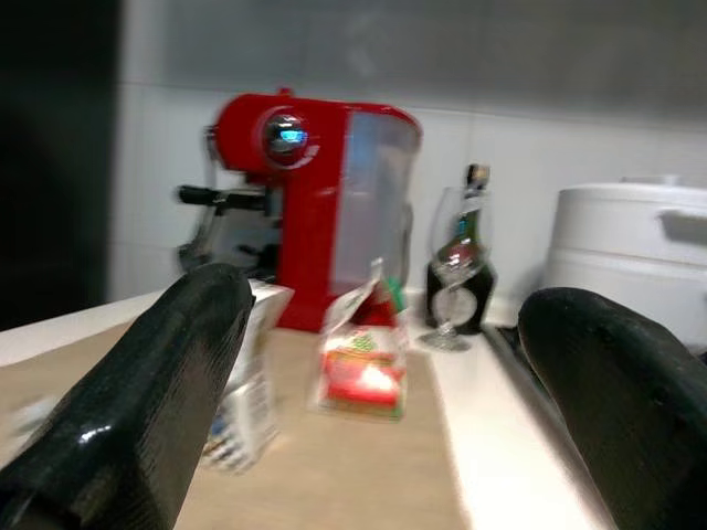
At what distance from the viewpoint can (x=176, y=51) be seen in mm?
789

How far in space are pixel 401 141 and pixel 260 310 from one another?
34.7cm

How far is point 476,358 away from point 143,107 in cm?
70.9

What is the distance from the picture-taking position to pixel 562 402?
8.7 centimetres

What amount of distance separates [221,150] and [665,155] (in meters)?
0.660

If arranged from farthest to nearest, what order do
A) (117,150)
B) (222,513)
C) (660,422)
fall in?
(117,150)
(222,513)
(660,422)

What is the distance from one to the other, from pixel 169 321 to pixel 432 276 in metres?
0.552

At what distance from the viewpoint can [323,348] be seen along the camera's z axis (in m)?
0.325

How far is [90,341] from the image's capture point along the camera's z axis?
0.407 meters

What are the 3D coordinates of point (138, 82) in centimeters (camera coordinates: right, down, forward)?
(-38.5, -32.3, 79.8)

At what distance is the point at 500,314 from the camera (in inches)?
26.26

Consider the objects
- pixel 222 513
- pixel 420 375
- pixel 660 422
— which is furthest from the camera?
pixel 420 375

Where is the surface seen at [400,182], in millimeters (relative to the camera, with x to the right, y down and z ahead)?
(58, -96, 543)

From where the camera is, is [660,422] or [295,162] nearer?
[660,422]

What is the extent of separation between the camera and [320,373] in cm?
32.2

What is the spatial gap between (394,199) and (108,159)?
560mm

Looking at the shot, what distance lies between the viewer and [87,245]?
0.787 metres

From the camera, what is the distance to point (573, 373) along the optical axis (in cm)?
8.2

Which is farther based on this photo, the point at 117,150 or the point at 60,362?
the point at 117,150

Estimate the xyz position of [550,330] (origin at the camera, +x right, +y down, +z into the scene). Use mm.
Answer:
(40, 14, 90)

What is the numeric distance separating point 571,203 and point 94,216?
761 millimetres

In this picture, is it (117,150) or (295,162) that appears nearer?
(295,162)

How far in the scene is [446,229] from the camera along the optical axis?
589 millimetres
